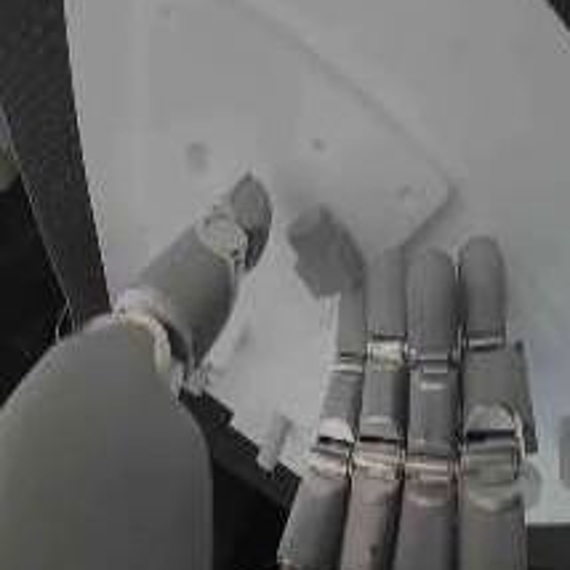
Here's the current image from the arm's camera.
Calculate the distance from the spot at (376, 81) to the spot at (523, 94).
A) 6.2 cm
B) 9.2 cm
C) 2.9 cm
D) 4.2 cm
D
Report the depth value at the spot at (488, 110).
A) 9.4 cm
B) 13.5 cm
A
Quick one: the spot at (523, 94) or the spot at (446, 190), which is farther out from the camera?
A) the spot at (523, 94)
B) the spot at (446, 190)
B
Between the spot at (446, 190) and the spot at (488, 110), what's the distance?
2.4 cm.
Compute the depth of the spot at (376, 81) in camera coordinates.
A) 6.5 cm
B) 4.1 cm
C) 10.4 cm
D) 16.7 cm
C
How far away does the spot at (113, 225) sit from the point where this was shot?
A) 22.0 cm
B) 36.2 cm
A
Quick check: how far is the spot at (113, 225) from the spot at (491, 166)?
A) 21.0 cm
B) 10.3 cm
A
